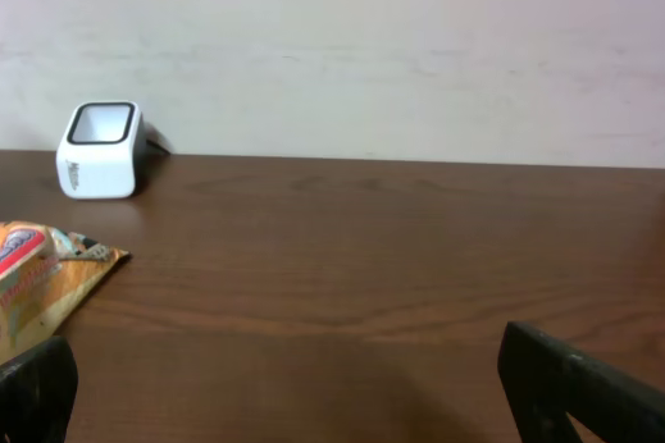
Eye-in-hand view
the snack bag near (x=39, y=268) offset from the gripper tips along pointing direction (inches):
8
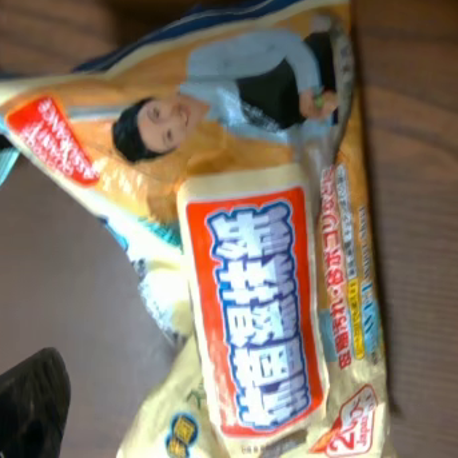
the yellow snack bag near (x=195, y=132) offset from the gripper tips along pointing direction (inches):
2
